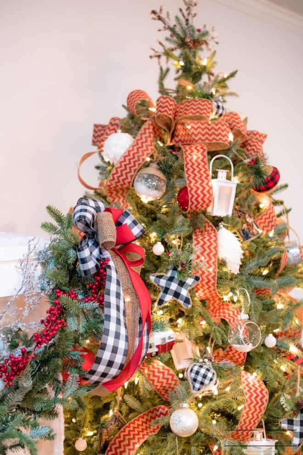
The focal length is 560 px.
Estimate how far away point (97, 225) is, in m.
1.317
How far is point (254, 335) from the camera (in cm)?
163.2
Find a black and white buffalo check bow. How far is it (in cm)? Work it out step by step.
Location: (112, 292)
Endpoints: (94, 200), (116, 375)
Span in pixels = sqrt((116 - 94)^2 + (375 - 200)^2) = 176 px
Real span: about 41.0 cm
Distance = focal length * real span / span in pixels = 560 * 41.0 / 176 = 130.5 cm
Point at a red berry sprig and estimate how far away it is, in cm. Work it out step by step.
Location: (53, 319)
Endpoints: (34, 349), (71, 289)
Span in pixels = sqrt((71 - 34)^2 + (349 - 289)^2) = 70 px
Real span: about 15.6 cm
Distance = focal length * real span / span in pixels = 560 * 15.6 / 70 = 124.8 cm
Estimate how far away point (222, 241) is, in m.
1.653
